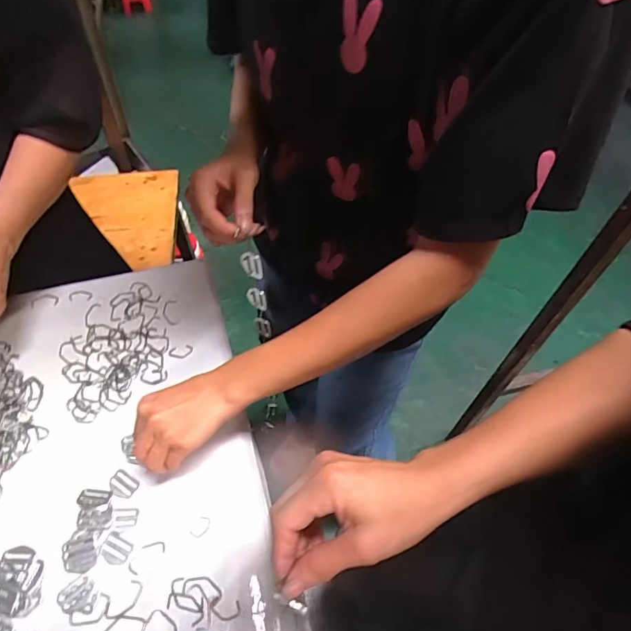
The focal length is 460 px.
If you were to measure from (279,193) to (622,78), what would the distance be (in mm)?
325

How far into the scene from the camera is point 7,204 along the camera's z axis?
49.3 centimetres

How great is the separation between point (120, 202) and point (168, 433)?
73.2cm

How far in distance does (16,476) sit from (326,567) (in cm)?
37.5

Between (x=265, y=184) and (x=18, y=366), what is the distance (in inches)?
14.55

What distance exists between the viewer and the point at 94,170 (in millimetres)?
1369

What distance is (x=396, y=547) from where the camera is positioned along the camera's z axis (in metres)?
0.261

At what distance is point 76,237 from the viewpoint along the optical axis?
0.705 metres

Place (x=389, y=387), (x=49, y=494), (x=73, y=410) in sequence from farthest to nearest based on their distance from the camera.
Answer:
1. (x=389, y=387)
2. (x=73, y=410)
3. (x=49, y=494)

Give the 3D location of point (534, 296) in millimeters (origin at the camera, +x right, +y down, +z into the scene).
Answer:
(702, -53, 1555)

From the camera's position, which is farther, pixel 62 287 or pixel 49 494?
pixel 62 287

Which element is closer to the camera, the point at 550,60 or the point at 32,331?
the point at 550,60

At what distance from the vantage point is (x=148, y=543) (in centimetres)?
41.4

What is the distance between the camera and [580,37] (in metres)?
0.298

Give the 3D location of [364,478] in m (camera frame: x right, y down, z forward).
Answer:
(0.029, 0.099, 0.271)

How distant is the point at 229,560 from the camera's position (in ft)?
1.346

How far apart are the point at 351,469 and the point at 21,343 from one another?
0.480 metres

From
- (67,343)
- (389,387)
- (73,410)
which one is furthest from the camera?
(389,387)

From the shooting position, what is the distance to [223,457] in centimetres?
46.8

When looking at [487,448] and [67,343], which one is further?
[67,343]

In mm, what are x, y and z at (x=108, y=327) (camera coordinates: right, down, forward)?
(-266, 17, 572)

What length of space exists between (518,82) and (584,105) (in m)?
0.053

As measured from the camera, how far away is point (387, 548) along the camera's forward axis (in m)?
0.260
